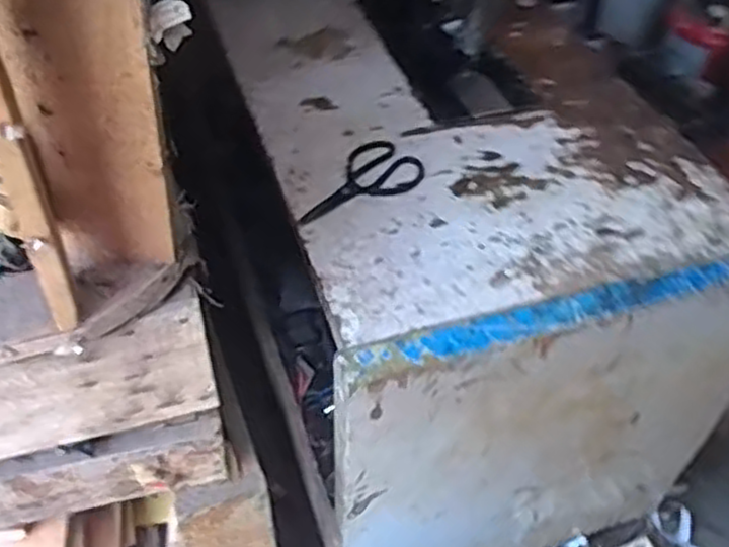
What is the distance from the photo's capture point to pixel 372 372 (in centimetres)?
80.5

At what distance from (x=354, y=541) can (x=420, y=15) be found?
2.585 ft

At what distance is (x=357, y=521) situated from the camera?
1.023 metres

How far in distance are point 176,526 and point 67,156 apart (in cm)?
45.1

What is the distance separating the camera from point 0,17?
0.500m

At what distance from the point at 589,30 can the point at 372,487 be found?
59.64 inches

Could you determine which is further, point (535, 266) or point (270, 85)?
point (270, 85)

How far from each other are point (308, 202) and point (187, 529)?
420 mm

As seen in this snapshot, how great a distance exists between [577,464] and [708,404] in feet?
0.670

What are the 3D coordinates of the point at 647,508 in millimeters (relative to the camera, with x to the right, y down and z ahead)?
(501, 416, 1355)

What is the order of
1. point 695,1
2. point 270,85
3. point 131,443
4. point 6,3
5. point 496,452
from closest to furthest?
point 6,3 < point 131,443 < point 496,452 < point 270,85 < point 695,1

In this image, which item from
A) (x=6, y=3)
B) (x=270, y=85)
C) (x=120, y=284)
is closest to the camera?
(x=6, y=3)

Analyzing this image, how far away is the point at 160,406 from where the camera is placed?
738 millimetres

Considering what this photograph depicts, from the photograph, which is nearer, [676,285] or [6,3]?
[6,3]

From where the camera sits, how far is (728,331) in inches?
37.42

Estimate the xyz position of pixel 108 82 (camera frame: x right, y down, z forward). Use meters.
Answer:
(-0.178, -0.133, 0.538)

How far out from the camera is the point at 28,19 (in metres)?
0.503

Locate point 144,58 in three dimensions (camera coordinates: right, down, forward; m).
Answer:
(-0.151, -0.147, 0.529)

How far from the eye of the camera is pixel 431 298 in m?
0.885

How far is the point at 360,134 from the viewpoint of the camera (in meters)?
1.070

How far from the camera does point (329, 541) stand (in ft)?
3.607

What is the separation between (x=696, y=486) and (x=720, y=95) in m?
0.867

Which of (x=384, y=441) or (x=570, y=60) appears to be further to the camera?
(x=570, y=60)
